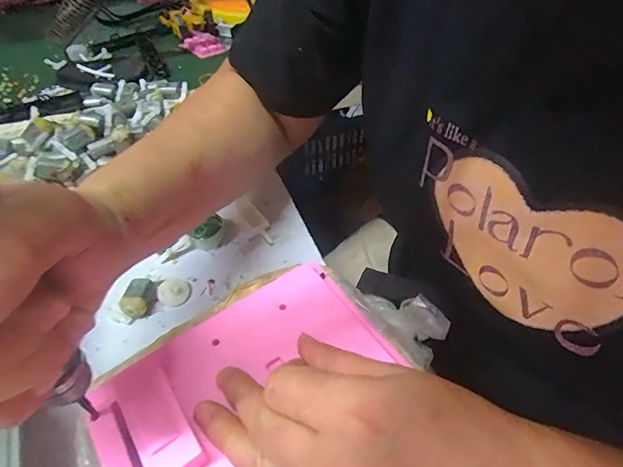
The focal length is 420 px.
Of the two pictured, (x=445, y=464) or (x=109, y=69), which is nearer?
(x=445, y=464)

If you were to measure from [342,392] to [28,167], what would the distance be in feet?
1.242

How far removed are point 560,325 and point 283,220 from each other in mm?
254

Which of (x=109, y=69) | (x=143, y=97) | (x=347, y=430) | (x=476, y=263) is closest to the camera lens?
(x=347, y=430)

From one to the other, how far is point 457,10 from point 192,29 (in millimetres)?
563

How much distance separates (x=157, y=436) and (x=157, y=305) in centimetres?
14.3

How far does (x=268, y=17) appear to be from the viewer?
29.4 centimetres

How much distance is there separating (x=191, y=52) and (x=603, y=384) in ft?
2.078

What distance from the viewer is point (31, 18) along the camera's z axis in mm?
744

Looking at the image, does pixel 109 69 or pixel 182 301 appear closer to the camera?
pixel 182 301

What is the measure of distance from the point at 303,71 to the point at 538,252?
0.643 ft

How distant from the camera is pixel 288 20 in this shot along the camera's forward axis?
27.7cm

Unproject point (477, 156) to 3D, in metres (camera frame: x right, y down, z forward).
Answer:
(0.078, -0.036, 0.193)

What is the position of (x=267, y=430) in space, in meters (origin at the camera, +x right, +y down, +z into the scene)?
(-0.018, 0.084, 0.190)

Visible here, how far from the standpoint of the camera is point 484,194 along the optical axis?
0.642ft

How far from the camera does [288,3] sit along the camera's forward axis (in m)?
0.270

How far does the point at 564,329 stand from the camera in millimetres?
198

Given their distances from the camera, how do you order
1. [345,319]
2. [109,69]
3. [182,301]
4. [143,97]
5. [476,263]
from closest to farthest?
[476,263] < [345,319] < [182,301] < [143,97] < [109,69]

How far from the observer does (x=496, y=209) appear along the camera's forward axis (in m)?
0.193

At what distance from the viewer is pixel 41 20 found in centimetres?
74.9

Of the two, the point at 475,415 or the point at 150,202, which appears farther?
the point at 150,202

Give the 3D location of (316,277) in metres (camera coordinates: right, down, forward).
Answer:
(0.004, 0.030, 0.298)

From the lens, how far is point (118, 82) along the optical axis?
0.546 m
